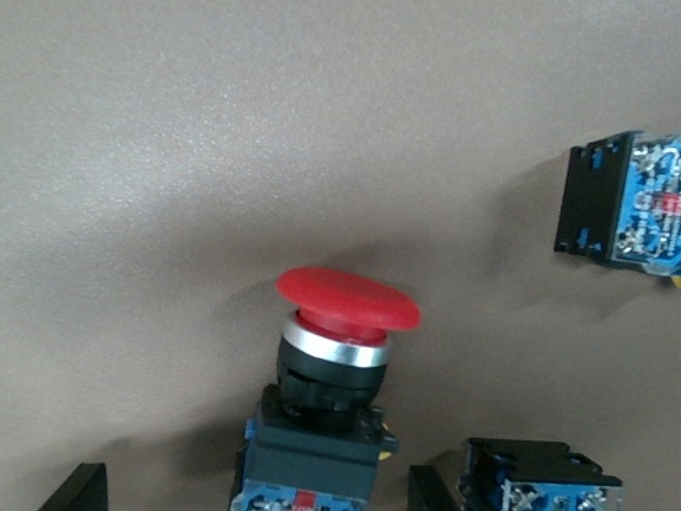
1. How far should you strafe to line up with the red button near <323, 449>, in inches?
right 0.7
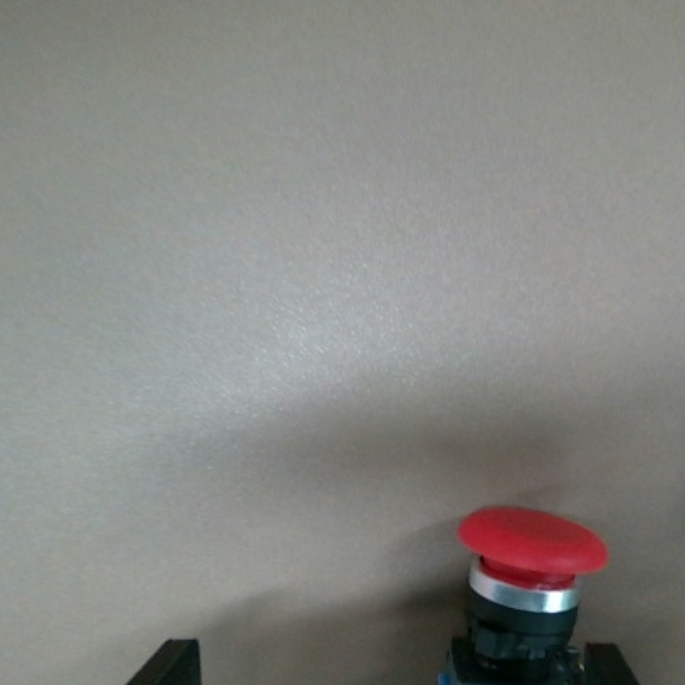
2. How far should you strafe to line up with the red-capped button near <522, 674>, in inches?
right 1.3
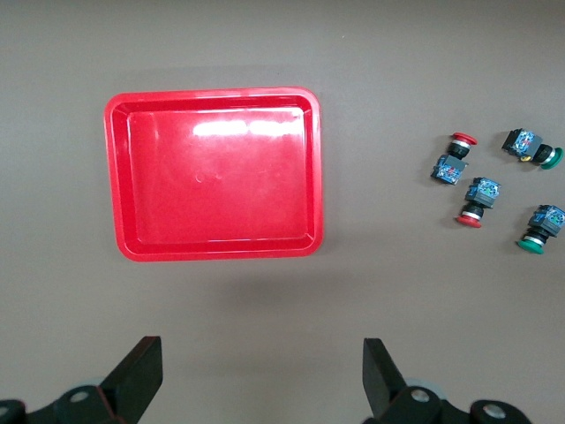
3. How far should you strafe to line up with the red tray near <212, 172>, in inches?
left 4.3
